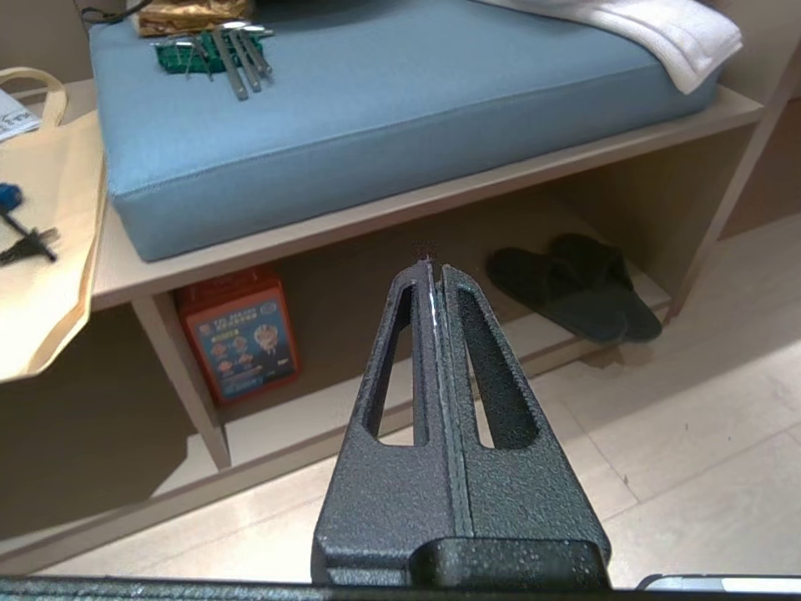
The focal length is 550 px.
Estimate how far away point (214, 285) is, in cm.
71.4
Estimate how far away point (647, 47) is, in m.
0.625
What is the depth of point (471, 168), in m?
0.604
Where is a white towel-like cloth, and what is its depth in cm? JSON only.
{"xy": [687, 34], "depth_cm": 61.9}
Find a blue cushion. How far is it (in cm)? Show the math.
Position in the image: (430, 90)
Endpoints: (105, 146), (658, 62)
Span in the image = sqrt((658 - 105)**2 + (146 - 62)**2) = 559 px
Physical span ~ 60.3 cm
Depth = focal length * physical span / span in the image = 550 * 60.3 / 559 = 59.3 cm
